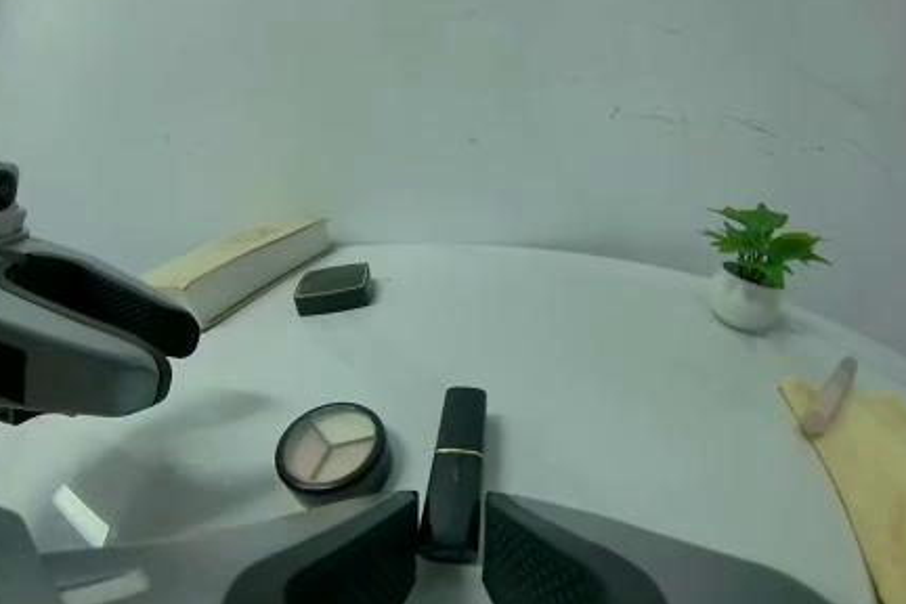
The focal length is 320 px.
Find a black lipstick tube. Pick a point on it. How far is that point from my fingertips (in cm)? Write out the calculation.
Where the fingertips would meet: at (436, 496), depth: about 10.7 cm
Black lipstick tube: at (447, 533), depth: about 10.7 cm
Ahead = object depth - fingertip depth = 10.7 - 10.7 = 0.0 cm
Right of the fingertips: about 0.4 cm
Down from the fingertips: about 1.6 cm
Total distance = sqrt(ahead^2 + right^2 + down^2) = sqrt(0.0^2 + 0.4^2 + 1.6^2) = 1.6 cm
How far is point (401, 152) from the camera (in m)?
0.343
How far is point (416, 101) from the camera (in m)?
0.307
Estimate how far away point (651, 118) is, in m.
0.272
